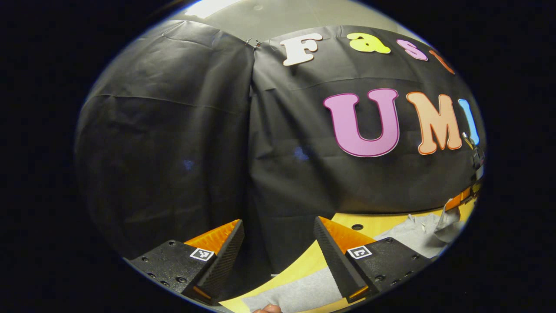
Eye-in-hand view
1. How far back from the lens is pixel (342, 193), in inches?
22.3in.
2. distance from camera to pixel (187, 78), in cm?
32.0cm.
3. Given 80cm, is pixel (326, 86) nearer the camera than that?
Yes.
